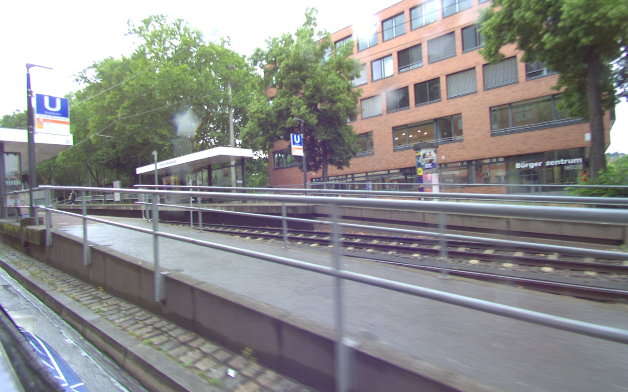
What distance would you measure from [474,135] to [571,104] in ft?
32.6

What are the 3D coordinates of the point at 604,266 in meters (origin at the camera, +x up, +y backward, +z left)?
(-1.25, -5.89, -5.33)

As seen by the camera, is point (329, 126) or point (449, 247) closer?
point (449, 247)

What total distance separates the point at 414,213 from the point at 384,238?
58.3 inches

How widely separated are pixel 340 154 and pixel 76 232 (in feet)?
63.5

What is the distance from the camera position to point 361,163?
3174 centimetres

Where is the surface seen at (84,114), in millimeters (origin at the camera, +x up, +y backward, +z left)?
(8296, -34791, 23972)

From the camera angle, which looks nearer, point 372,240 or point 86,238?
point 86,238

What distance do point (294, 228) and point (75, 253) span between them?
32.1 ft

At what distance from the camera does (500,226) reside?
9.36 metres

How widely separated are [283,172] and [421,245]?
1198 inches

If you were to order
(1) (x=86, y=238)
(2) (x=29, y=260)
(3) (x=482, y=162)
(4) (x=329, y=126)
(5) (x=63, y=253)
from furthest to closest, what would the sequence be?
(3) (x=482, y=162)
(4) (x=329, y=126)
(2) (x=29, y=260)
(5) (x=63, y=253)
(1) (x=86, y=238)

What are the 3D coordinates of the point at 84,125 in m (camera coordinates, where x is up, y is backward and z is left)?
(7.09, -34.35, 23.64)

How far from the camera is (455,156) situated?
86.1ft

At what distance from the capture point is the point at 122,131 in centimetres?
2956

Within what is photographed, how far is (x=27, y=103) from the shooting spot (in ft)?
27.5

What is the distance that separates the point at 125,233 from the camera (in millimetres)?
5665

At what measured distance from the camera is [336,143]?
22185 mm

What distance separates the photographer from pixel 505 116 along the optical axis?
28.3 meters

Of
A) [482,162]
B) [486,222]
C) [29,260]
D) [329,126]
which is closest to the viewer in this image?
[29,260]

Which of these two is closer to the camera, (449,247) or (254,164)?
(449,247)

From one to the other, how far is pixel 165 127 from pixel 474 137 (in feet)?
82.1

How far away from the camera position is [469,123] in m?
25.5
